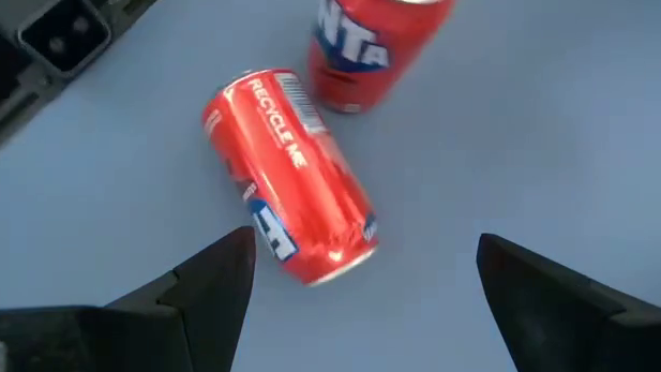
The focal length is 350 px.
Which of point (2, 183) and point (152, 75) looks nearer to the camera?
point (2, 183)

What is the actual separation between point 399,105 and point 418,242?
11.4 cm

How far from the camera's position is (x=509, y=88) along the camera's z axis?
0.310m

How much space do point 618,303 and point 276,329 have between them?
0.205 metres

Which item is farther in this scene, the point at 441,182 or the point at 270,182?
the point at 441,182

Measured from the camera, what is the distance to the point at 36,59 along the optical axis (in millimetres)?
208

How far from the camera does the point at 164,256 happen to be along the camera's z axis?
0.227m

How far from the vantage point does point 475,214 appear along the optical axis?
11.25 inches

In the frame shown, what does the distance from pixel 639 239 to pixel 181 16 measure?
1.436ft

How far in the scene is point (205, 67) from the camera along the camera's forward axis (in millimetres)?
268

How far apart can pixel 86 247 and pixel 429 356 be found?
0.244 meters

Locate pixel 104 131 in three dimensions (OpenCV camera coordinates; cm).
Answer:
(-15.4, -3.7, 23.8)

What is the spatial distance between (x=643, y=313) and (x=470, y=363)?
23.1cm

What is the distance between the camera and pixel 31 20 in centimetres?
19.4

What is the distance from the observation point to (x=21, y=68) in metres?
0.211

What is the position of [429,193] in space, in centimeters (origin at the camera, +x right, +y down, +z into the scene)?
(8.0, 0.6, 28.1)

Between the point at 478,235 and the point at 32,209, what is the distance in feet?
1.029

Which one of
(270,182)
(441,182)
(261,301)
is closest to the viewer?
(270,182)

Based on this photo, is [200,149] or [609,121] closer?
[200,149]

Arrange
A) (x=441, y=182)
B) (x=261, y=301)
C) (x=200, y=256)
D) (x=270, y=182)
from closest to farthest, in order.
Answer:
(x=200, y=256)
(x=270, y=182)
(x=261, y=301)
(x=441, y=182)

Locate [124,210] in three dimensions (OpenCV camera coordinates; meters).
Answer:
(-0.135, 0.016, 0.228)

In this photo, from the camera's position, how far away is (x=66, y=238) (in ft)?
0.711

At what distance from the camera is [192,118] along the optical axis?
25.6 cm
